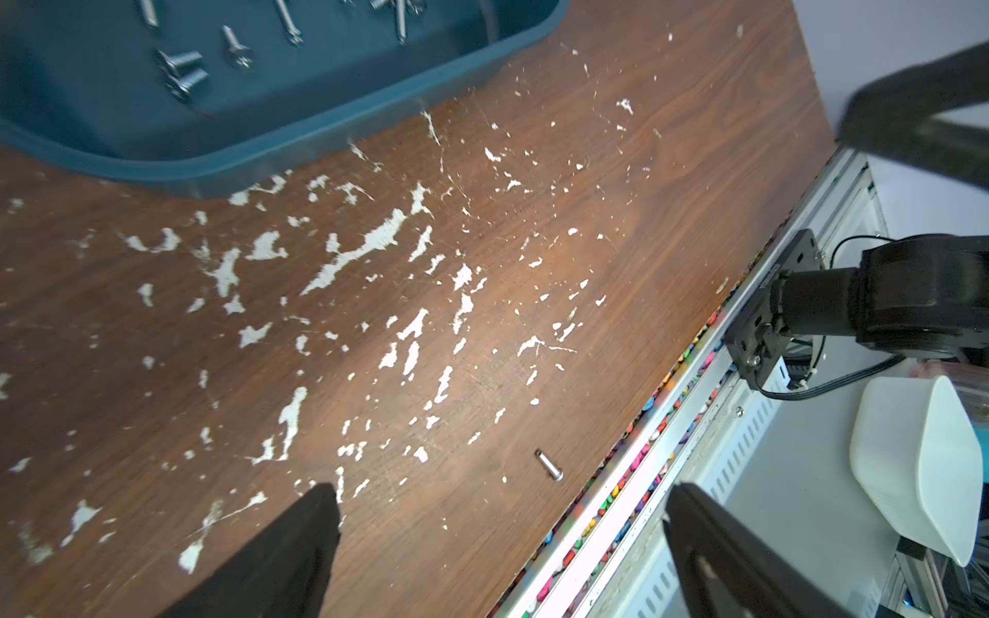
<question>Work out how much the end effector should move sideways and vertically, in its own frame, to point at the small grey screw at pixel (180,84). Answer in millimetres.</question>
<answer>Move the gripper 143 millimetres to the left and 100 millimetres up.</answer>
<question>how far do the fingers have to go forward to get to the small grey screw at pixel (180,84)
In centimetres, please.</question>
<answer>Around 11.8 centimetres forward.</answer>
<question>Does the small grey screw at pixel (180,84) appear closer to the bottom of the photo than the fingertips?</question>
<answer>No.</answer>
